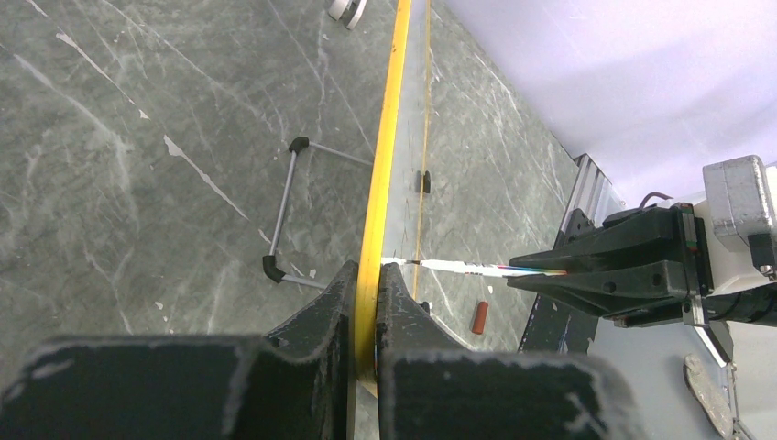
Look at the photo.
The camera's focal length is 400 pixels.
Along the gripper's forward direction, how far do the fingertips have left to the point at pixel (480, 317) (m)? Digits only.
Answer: 0.128
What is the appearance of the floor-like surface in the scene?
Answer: Grey, with pale marble-like streaks
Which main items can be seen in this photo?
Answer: Two black grippers, a yellow-edged panel, a slender whitish brush-like tool, a grey bar with black corners, and a small reddish-brown piece
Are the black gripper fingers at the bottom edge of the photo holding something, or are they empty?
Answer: They are holding a yellow-edged object between them.
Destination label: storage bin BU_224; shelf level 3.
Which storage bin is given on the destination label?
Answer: The label gives storage bin BU_224.
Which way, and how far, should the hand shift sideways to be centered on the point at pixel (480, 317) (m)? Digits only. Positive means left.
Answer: -0.115
